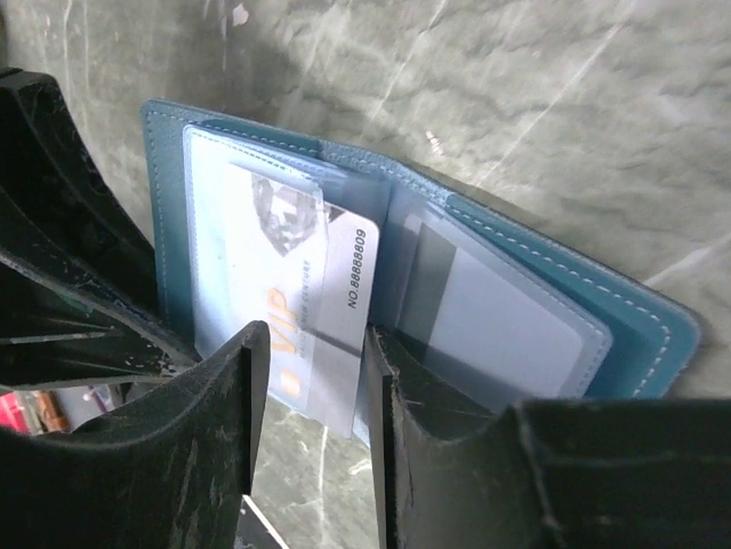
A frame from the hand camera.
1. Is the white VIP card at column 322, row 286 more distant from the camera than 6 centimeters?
yep
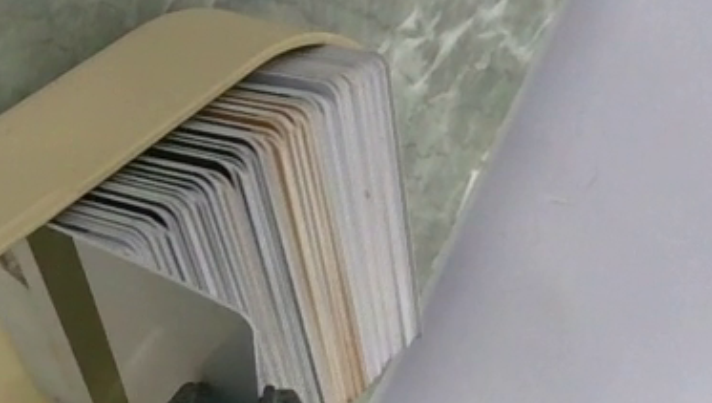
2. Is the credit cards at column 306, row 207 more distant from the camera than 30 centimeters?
nope
